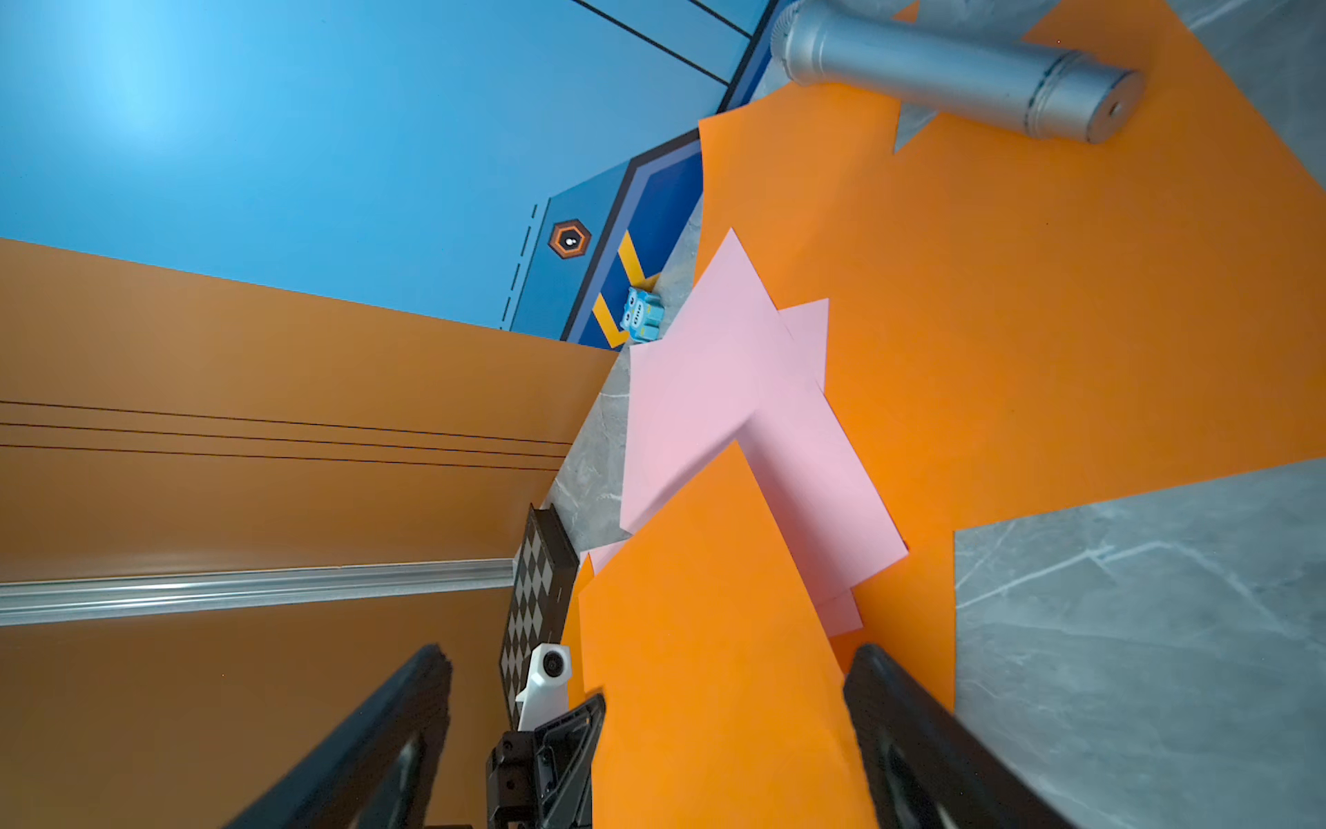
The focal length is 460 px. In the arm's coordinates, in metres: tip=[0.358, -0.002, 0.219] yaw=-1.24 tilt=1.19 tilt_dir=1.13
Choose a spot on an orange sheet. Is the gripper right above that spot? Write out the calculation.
Orange sheet: at (1079, 312)
Where the gripper would land: (1091, 602)
Offset right in the image ≈ 0.016 m, ignoring height (the point only appears left of the landing spot because of the viewpoint)
Offset up in the image ≈ 0.116 m
Image right, in the arm's axes = (cos(yaw), sin(yaw)) = (cos(-1.24), sin(-1.24)) = (0.325, -0.946)
Image up, in the arm's axes = (-sin(yaw), cos(yaw)) = (0.946, 0.325)
Move = offset right * image right + offset up * image up = 0.016 * (0.325, -0.946) + 0.116 * (0.946, 0.325) = (0.115, 0.023) m
Goal = tip + move = (0.358, -0.002) + (0.115, 0.023) = (0.473, 0.021) m
Distance to move = sqrt(0.115^2 + 0.023^2) = 0.117 m
Lined up (within 0.02 m)? 0.117 >= 0.02, so no
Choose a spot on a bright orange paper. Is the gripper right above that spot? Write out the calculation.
Bright orange paper: at (729, 740)
Where the gripper would land: (1091, 602)
Offset right in the image ≈ -0.137 m
Offset up in the image ≈ -0.078 m
Image right, in the arm's axes = (cos(yaw), sin(yaw)) = (cos(-1.24), sin(-1.24)) = (0.325, -0.946)
Image up, in the arm's axes = (-sin(yaw), cos(yaw)) = (0.946, 0.325)
Move = offset right * image right + offset up * image up = -0.137 * (0.325, -0.946) + (-0.078) * (0.946, 0.325) = (-0.118, 0.104) m
Goal = tip + move = (0.358, -0.002) + (-0.118, 0.104) = (0.240, 0.102) m
Distance to move = sqrt((-0.118)^2 + 0.104^2) = 0.157 m
Lined up (within 0.02 m)? 0.157 >= 0.02, so no
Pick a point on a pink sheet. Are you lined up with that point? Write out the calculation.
Pink sheet: at (725, 381)
Where the gripper would land: (1091, 602)
Offset right in the image ≈ -0.232 m
Offset up in the image ≈ 0.149 m
Image right, in the arm's axes = (cos(yaw), sin(yaw)) = (cos(-1.24), sin(-1.24)) = (0.325, -0.946)
Image up, in the arm's axes = (-sin(yaw), cos(yaw)) = (0.946, 0.325)
Move = offset right * image right + offset up * image up = -0.232 * (0.325, -0.946) + 0.149 * (0.946, 0.325) = (0.066, 0.268) m
Goal = tip + move = (0.358, -0.002) + (0.066, 0.268) = (0.424, 0.266) m
Distance to move = sqrt(0.066^2 + 0.268^2) = 0.276 m
Lined up (within 0.02 m)? 0.276 >= 0.02, so no
